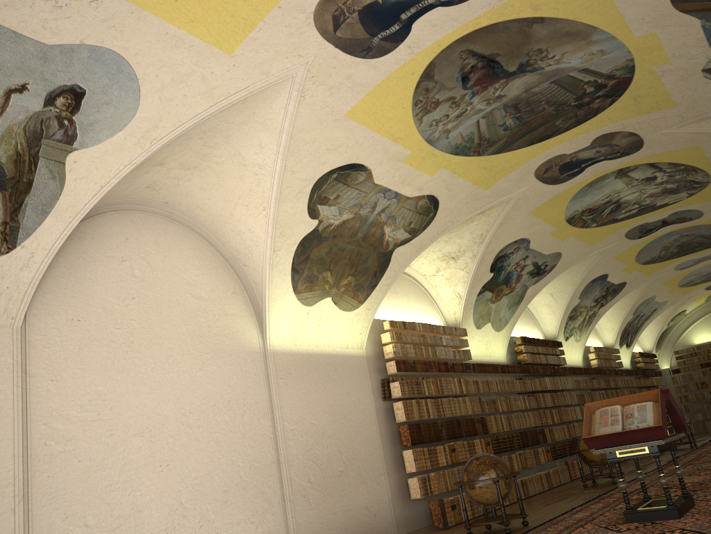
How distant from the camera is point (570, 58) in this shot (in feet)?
33.6

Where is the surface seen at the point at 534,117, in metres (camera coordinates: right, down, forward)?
(3.53, -3.19, 12.11)

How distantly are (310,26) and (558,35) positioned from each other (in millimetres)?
3948

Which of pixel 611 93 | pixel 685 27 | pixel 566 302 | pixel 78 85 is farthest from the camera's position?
pixel 566 302

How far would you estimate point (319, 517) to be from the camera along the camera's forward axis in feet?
38.5

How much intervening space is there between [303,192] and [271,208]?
67cm

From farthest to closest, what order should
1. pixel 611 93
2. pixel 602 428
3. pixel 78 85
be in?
pixel 611 93 > pixel 602 428 > pixel 78 85

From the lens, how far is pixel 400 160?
12.1m

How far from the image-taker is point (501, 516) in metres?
11.7

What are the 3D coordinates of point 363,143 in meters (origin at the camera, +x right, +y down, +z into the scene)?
(0.14, -2.45, 11.14)

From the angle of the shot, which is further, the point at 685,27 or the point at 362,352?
the point at 362,352

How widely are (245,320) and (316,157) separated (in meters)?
3.46

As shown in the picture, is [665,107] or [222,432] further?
[665,107]

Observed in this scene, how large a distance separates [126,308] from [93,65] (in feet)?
12.9

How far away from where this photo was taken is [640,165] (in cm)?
1531

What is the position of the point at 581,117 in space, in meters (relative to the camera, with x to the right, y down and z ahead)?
(4.55, -3.26, 12.40)

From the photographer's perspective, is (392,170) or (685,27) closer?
(685,27)

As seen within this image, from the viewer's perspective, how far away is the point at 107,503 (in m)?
8.74

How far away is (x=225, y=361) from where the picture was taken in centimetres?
1124

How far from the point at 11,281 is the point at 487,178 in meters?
9.77

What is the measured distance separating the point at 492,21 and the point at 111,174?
598 centimetres

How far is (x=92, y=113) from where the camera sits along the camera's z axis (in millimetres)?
8078

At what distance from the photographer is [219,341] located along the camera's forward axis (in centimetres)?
1127
